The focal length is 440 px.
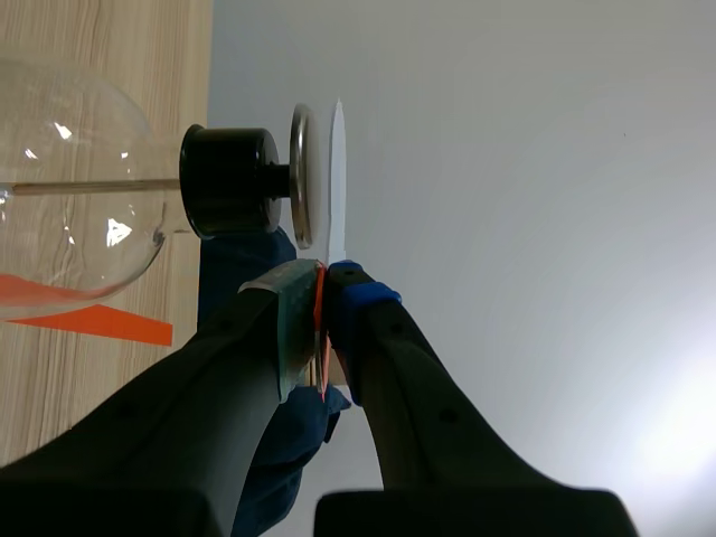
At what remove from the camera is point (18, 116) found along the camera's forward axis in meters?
0.217

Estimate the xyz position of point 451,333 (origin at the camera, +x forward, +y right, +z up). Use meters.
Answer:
(1.055, 0.208, -0.163)

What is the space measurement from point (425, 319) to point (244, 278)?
596mm

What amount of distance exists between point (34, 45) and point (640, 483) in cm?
179.4

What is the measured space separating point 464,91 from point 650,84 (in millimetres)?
341

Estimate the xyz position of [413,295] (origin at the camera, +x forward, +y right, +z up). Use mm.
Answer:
(993, 109, -67)

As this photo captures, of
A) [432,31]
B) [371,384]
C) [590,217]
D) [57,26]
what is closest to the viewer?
[371,384]

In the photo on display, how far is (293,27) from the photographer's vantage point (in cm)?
70.6

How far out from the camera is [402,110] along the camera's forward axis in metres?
0.786

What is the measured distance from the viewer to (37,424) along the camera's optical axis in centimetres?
21.9

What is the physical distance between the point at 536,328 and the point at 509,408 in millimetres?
287

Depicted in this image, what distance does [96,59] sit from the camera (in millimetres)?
287

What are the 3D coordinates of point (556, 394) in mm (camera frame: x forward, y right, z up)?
(1174, 517, -346)

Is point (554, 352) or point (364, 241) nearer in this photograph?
point (364, 241)

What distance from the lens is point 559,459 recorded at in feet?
4.356

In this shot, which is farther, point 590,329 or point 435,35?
point 590,329

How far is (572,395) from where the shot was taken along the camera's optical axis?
3.864 ft

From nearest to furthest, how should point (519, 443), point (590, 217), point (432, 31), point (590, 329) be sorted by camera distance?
point (432, 31) < point (590, 217) < point (590, 329) < point (519, 443)

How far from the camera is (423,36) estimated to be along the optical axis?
729mm

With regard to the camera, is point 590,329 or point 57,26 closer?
point 57,26

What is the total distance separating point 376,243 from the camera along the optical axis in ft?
3.013

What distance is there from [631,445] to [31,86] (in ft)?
5.189

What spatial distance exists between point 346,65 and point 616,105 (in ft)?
1.646
